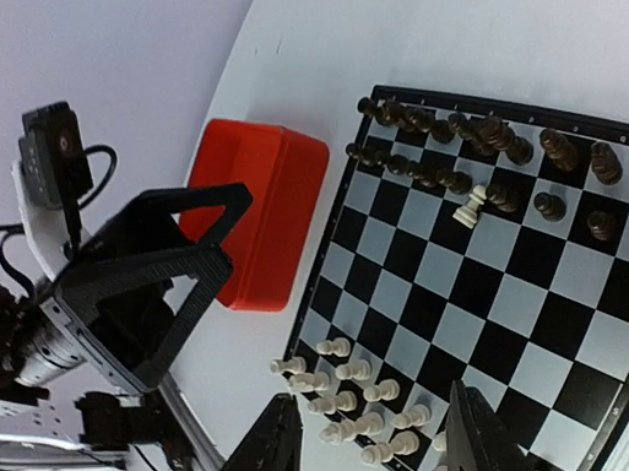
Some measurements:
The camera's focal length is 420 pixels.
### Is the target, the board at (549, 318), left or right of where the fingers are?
right

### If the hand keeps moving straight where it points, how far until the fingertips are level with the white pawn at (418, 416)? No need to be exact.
105 millimeters

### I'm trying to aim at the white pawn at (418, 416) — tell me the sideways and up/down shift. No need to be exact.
31 millimeters right / 160 millimeters down

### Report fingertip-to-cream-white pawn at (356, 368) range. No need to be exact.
220 millimeters

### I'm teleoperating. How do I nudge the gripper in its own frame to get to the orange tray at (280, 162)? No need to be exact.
83 millimeters left / 50 millimeters down / 289 millimeters forward

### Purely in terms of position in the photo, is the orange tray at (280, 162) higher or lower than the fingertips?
higher

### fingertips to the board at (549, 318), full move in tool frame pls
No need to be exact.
105 millimeters right / 77 millimeters down / 111 millimeters forward

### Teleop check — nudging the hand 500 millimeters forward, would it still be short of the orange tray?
no

